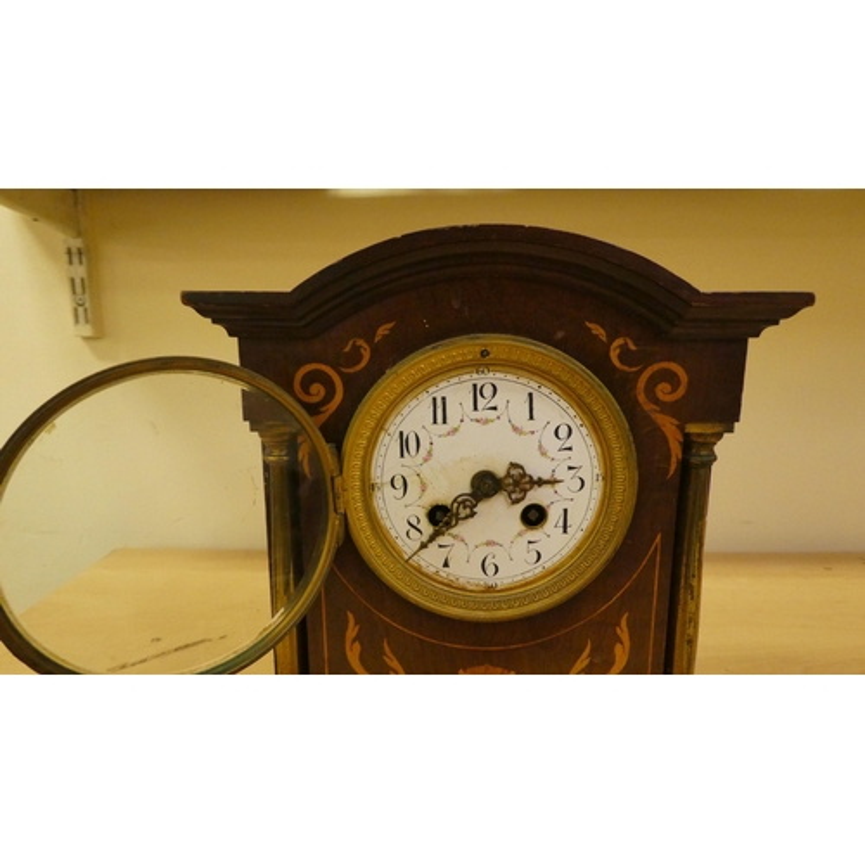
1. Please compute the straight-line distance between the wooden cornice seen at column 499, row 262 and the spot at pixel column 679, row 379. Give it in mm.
approximately 93mm
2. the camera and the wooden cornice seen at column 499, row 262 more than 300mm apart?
yes
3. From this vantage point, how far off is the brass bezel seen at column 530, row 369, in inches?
approximately 18.0in
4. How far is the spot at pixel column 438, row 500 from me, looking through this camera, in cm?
approximately 47.0cm
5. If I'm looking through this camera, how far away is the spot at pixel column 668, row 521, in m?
approximately 0.472m
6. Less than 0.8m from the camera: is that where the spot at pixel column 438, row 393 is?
yes
